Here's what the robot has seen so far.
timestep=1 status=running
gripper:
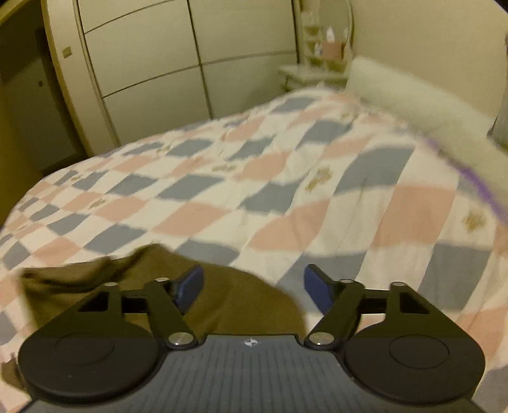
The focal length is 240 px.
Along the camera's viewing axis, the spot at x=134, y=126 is 177 cm out.
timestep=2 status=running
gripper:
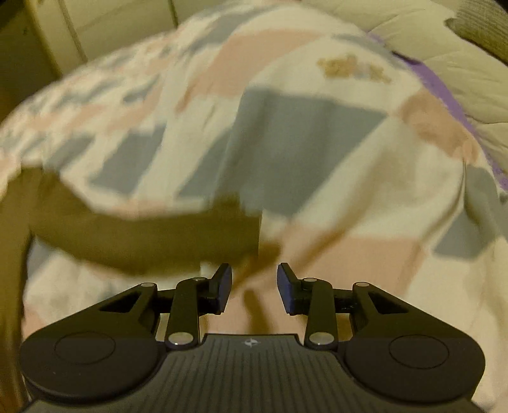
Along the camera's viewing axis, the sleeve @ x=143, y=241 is 21 cm out.
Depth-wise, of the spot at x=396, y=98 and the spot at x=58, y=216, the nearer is the spot at x=396, y=98.
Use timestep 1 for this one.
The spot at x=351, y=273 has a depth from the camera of 39 cm.
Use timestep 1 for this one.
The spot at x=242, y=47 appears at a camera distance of 157 cm.
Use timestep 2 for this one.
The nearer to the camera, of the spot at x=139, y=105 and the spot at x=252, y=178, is the spot at x=252, y=178.
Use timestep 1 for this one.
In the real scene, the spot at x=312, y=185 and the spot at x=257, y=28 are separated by 174 cm, point to point.
